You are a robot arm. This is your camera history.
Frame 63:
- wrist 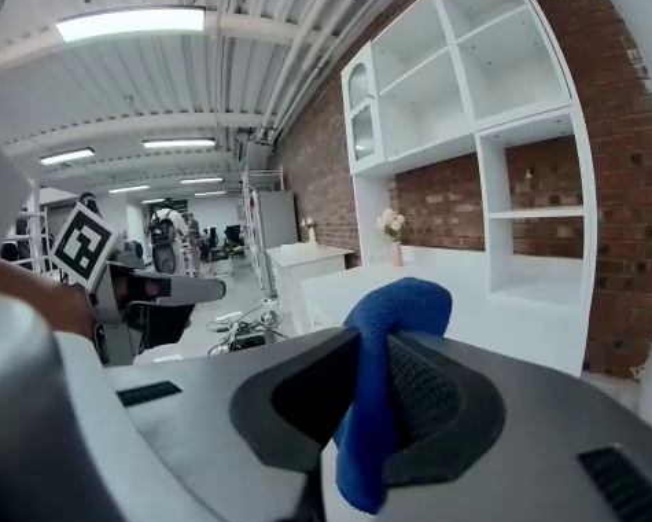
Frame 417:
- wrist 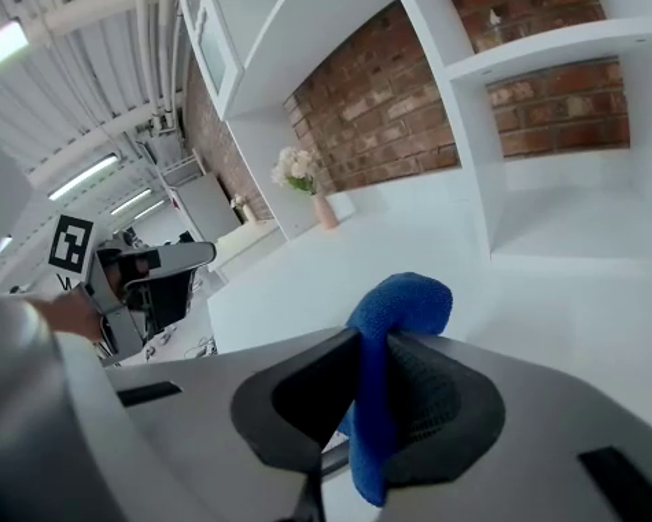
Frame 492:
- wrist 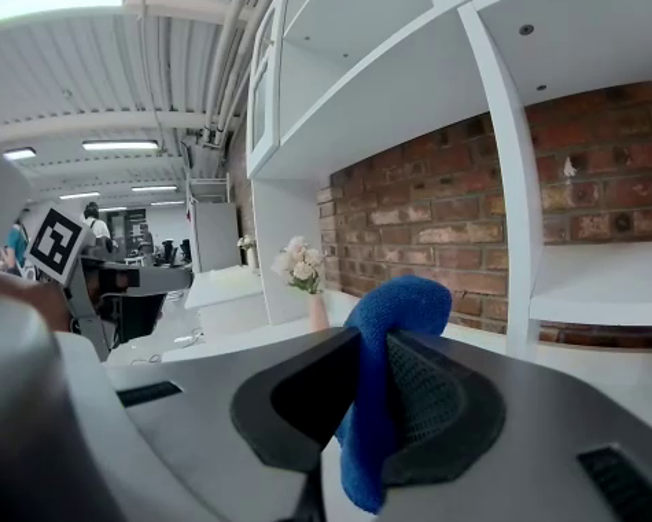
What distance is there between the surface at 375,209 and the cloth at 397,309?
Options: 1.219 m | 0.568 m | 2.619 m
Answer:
0.568 m
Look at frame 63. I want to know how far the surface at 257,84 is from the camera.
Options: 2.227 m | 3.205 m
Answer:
2.227 m
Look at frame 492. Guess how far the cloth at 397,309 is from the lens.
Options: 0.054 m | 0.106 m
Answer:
0.106 m
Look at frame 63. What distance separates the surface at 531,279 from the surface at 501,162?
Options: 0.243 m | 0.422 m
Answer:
0.422 m
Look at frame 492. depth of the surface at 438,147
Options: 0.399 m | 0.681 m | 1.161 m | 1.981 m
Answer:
0.399 m
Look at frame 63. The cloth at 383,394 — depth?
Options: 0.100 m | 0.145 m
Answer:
0.100 m
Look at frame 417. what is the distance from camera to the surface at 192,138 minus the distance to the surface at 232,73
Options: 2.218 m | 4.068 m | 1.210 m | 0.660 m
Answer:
2.218 m
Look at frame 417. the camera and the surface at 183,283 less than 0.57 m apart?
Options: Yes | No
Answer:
Yes
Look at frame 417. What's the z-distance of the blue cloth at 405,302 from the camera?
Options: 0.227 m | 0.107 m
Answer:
0.107 m
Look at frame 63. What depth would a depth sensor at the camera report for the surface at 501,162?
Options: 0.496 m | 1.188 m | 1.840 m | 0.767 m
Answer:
0.496 m
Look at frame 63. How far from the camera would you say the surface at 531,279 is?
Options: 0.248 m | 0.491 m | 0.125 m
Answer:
0.491 m
